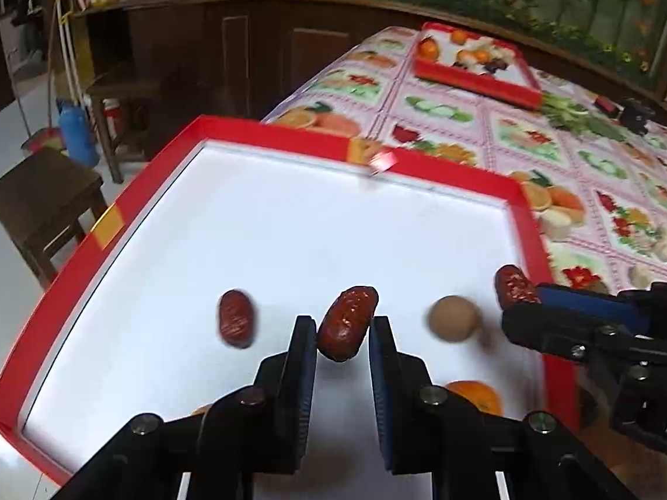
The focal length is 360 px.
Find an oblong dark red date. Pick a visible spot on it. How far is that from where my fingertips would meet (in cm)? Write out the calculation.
Where the fingertips would meet: at (341, 327), depth ~ 13.1 cm
Oblong dark red date: at (344, 327), depth ~ 11.6 cm
Forward = object depth - fingertip depth = 11.6 - 13.1 = -1.5 cm
Right of the fingertips ~ 0.1 cm
Down from the fingertips ~ -0.4 cm
Distance = sqrt(forward**2 + right**2 + down**2) = sqrt((-1.5)**2 + 0.1**2 + (-0.4)**2) = 1.6 cm
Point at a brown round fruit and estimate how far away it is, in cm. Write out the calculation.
Pixel: (454, 318)
Edges: (436, 335), (470, 301)
Span in pixels = sqrt((470 - 436)**2 + (335 - 301)**2) = 48 px
Physical span ~ 2.4 cm
Depth = focal length * physical span / span in pixels = 360 * 2.4 / 48 = 18.0 cm
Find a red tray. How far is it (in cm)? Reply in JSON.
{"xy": [526, 95], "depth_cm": 44.1}
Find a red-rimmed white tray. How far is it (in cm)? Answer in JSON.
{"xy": [266, 210], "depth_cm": 23.0}
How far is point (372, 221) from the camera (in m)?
0.23
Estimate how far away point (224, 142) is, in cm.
27.1
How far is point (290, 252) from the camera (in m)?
0.21
